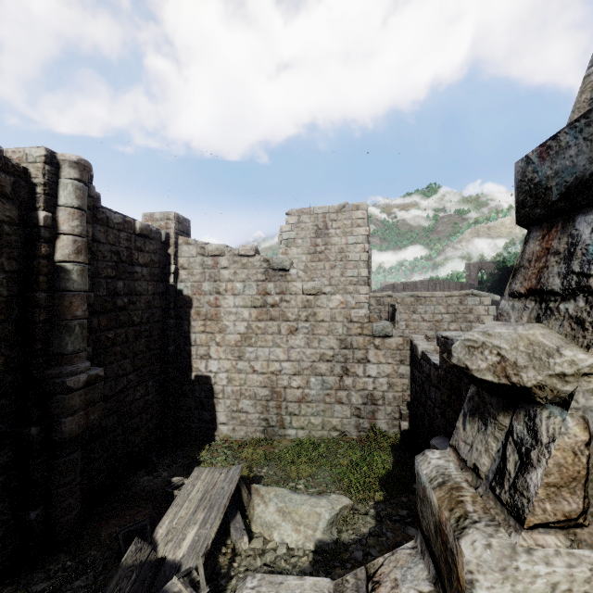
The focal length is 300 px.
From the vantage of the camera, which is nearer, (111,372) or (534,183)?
(534,183)

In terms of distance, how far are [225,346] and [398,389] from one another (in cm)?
631

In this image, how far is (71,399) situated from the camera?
6102 mm

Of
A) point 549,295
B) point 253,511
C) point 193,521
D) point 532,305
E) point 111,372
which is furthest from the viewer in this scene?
point 111,372

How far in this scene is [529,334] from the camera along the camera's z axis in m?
1.38

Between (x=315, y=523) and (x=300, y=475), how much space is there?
6.98 feet

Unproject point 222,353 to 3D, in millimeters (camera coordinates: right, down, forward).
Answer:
(-2702, 2090, 10875)

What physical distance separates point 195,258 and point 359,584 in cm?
1070

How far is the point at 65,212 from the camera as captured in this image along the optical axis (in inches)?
253

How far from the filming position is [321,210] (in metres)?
15.4

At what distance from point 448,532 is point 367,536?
5812mm

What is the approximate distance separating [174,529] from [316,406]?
220 inches

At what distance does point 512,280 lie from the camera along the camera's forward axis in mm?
1895

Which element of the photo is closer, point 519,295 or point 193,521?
point 519,295

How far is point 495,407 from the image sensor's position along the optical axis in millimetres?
1635

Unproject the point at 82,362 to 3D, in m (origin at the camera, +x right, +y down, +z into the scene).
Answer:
(-4.75, 1.47, 6.59)

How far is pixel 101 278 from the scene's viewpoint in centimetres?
798

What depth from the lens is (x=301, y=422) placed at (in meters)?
10.5

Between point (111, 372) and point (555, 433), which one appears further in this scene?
point (111, 372)

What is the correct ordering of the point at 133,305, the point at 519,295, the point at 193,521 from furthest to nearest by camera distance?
the point at 133,305
the point at 193,521
the point at 519,295

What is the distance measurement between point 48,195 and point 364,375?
9.89m

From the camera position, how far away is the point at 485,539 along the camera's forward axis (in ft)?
4.12

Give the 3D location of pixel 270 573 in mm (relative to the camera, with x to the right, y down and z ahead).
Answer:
(-464, 4864, 5215)
